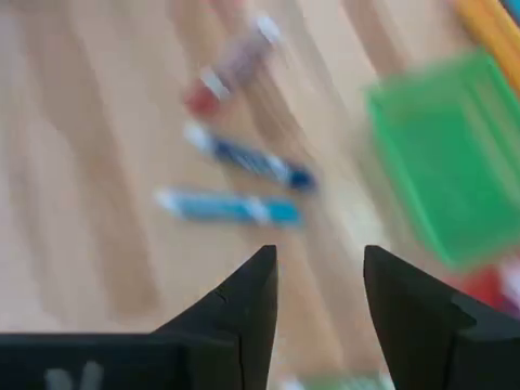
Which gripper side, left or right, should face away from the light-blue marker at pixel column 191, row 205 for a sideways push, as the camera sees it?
right

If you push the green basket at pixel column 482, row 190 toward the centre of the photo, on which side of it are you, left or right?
right

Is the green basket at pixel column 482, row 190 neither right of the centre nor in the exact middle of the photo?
no

